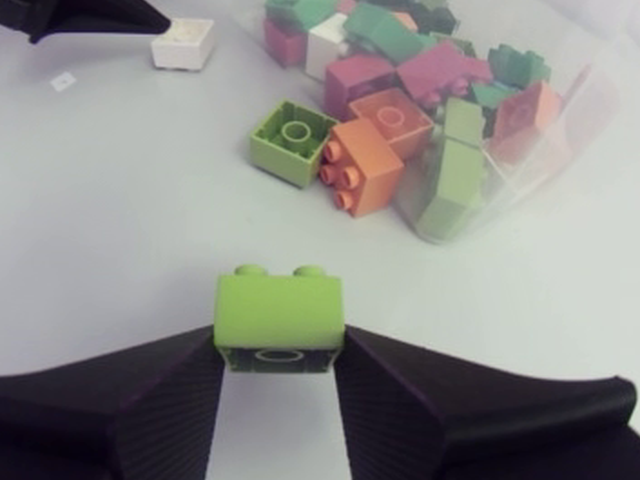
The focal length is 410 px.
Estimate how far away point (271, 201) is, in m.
0.194
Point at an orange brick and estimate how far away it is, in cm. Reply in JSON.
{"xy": [363, 165], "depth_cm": 17.0}
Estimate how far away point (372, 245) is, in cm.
18.3
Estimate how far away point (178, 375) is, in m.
0.067
